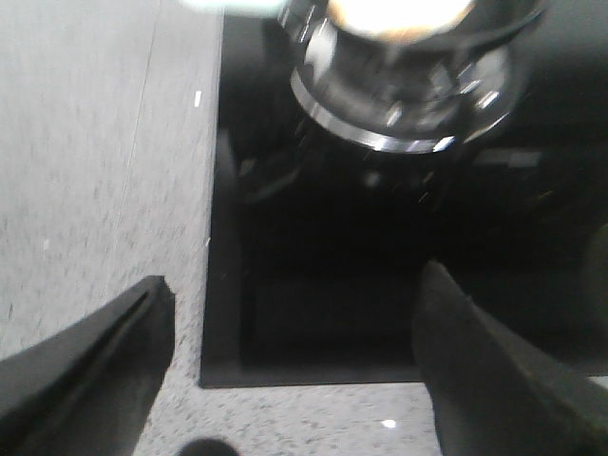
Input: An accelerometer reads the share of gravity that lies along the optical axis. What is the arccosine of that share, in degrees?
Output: 28
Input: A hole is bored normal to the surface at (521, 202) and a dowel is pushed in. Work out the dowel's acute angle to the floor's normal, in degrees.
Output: 1
